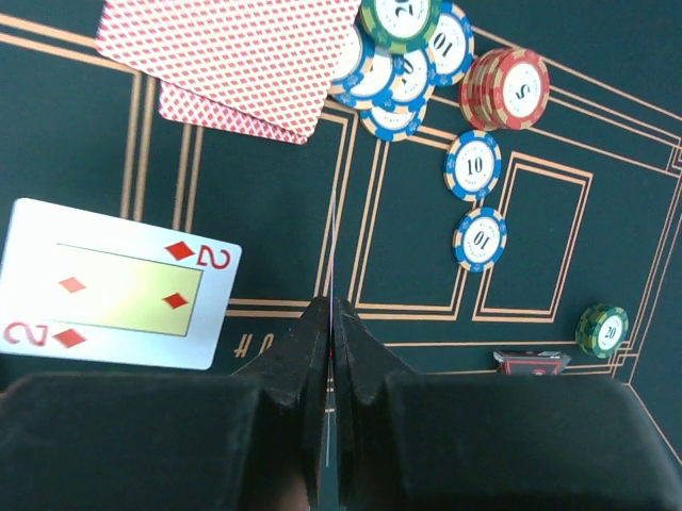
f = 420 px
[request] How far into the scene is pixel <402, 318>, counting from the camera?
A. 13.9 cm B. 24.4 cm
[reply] B.
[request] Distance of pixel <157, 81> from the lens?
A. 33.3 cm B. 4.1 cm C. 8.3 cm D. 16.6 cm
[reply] D.
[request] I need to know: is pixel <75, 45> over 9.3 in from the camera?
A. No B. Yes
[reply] A.
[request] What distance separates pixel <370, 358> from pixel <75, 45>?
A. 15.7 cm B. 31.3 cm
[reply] A.
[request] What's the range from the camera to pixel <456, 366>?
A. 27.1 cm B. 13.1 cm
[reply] A.
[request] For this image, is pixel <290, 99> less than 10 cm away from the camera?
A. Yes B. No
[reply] B.
